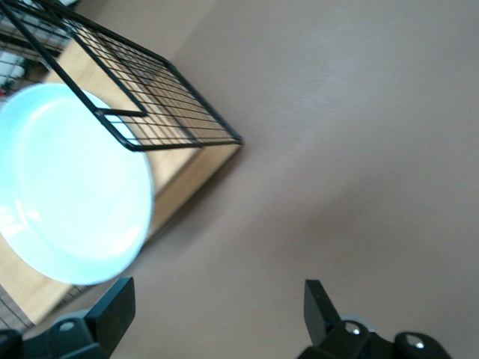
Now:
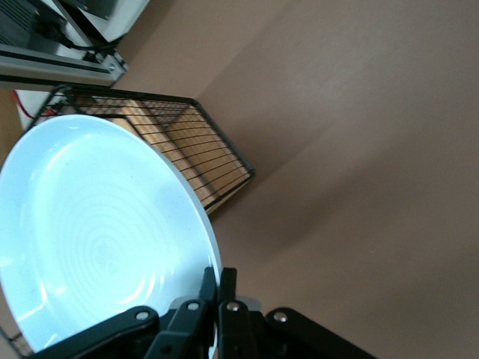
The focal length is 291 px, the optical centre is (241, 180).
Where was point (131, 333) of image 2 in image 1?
on the gripper
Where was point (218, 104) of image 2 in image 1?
[195, 64]
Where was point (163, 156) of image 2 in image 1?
moved
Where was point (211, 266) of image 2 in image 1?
moved
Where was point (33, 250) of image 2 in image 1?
out of view
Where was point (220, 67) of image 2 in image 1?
[196, 21]
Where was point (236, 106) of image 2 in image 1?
[217, 64]
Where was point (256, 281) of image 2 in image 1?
[251, 276]
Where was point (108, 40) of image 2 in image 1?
[66, 3]
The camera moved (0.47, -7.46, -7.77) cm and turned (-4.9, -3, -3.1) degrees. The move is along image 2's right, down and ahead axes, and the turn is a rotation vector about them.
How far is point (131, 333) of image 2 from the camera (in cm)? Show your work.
Match in image 1: it moves with the camera, so can't triangulate
Estimated depth ≈ 10.0 cm
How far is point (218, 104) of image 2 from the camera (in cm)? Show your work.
Match in image 1: (195, 64)
Lens distortion: small
With the camera's turn undone = (195, 64) rotated by (4.9, 3, 3.1) degrees = (216, 33)
Disparity in y = 33 - 104 = -71 px
Pixels from centre = 33 - 180 = -147 px
Depth = (focal length × move down - pixels from centre × move ahead) / disparity = (291 × (-7.46) - (-147) × (-7.77)) / (-71) = (-2170.86 - 1142.19) / (-71) = -3313.05 / (-71) = 46.7 cm
